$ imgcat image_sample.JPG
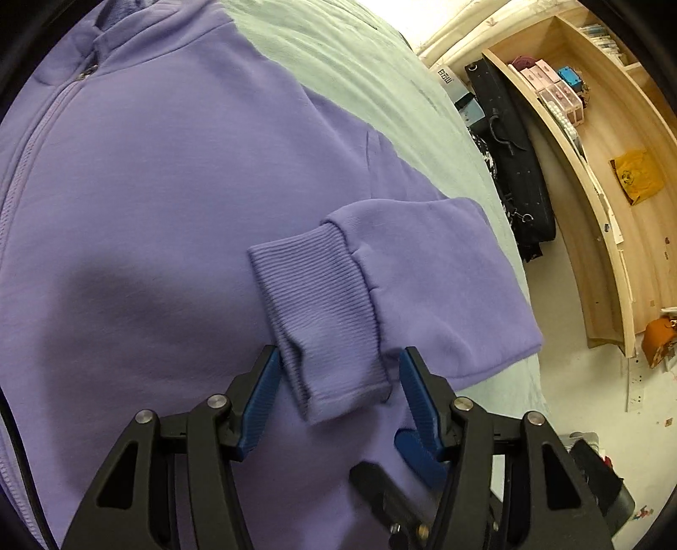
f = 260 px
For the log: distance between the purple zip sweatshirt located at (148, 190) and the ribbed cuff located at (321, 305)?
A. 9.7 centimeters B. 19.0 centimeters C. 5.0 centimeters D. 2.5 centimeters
A
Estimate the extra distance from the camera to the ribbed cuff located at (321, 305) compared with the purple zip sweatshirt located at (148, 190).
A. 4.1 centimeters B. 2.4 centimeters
A
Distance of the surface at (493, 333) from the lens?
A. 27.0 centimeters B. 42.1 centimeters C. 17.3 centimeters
C
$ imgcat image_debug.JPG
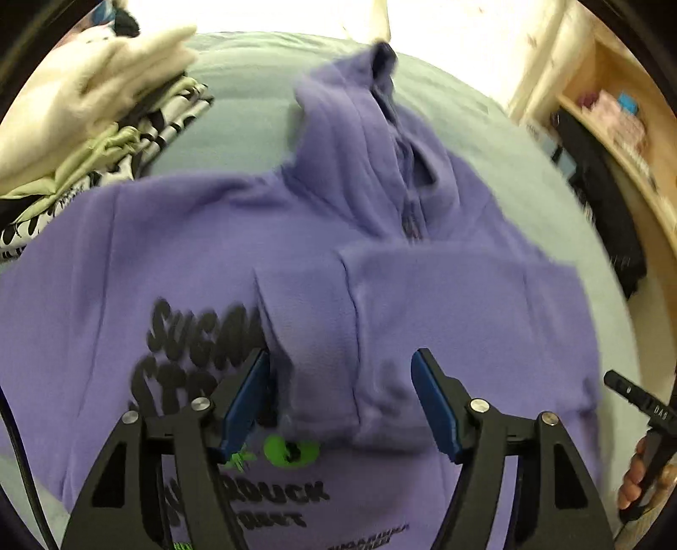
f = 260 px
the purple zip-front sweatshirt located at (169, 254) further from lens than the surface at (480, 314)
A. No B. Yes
A
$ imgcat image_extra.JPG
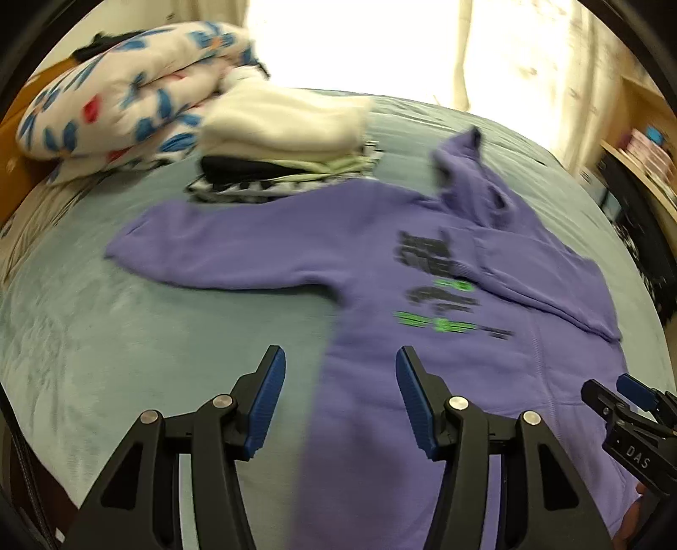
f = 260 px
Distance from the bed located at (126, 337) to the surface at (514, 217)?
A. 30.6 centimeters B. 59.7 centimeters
B
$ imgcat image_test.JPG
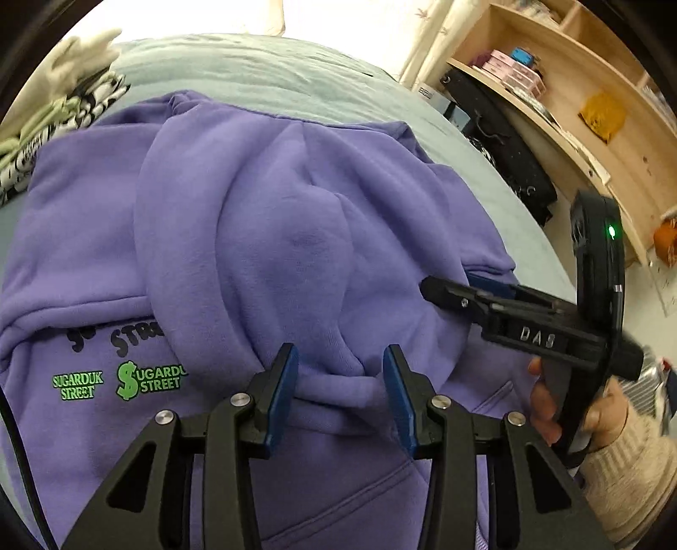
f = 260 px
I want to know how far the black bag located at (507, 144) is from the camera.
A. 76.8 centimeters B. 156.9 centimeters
A
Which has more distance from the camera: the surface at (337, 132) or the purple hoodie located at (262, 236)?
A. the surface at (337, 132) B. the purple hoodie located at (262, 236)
A
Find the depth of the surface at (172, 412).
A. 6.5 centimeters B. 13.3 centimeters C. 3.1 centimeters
A
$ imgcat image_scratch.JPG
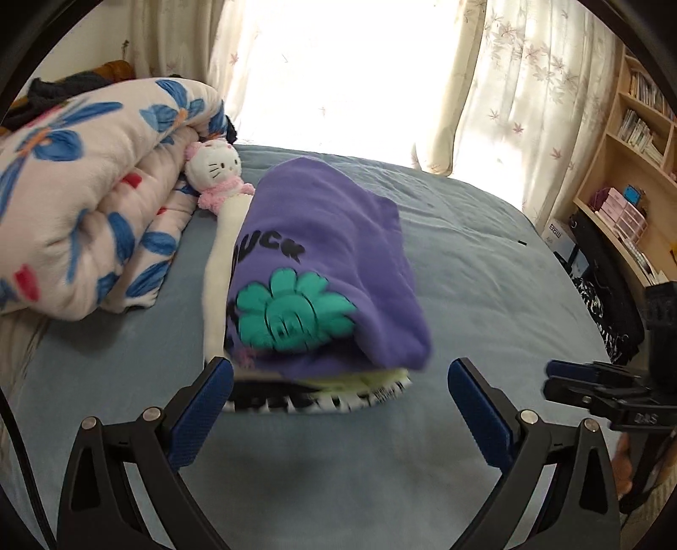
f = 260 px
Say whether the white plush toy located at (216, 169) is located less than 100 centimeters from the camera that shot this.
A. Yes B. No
A
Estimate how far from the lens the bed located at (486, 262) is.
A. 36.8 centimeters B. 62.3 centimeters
B
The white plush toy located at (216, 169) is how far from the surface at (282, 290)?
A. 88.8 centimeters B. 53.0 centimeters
B
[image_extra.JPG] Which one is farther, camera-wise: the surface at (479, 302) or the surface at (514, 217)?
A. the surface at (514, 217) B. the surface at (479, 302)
A
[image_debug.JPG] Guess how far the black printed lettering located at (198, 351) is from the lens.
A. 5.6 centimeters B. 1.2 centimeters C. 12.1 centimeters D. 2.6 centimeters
C
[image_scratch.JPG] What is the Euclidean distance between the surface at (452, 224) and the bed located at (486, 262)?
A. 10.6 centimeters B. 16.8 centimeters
B
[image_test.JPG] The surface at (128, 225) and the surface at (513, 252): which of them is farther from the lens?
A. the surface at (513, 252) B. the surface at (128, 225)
A
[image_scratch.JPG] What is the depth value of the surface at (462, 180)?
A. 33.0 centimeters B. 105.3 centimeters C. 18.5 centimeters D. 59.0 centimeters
B
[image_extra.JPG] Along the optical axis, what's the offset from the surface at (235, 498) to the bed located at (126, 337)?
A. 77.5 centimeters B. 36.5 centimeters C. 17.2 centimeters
C
